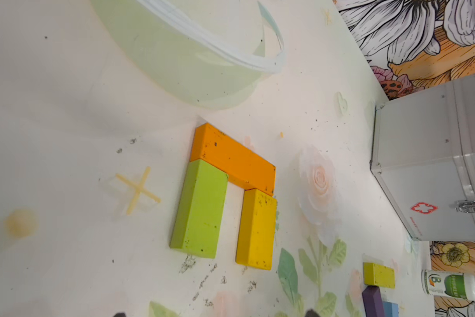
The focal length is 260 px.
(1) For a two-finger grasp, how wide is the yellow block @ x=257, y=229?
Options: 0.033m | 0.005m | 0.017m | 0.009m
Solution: 0.033m
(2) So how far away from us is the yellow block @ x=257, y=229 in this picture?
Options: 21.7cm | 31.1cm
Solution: 21.7cm
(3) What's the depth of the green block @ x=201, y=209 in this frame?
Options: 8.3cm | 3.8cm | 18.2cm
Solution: 18.2cm
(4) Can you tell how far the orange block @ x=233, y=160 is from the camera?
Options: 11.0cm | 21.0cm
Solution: 21.0cm
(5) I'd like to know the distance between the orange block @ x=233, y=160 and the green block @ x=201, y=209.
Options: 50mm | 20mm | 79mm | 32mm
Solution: 50mm
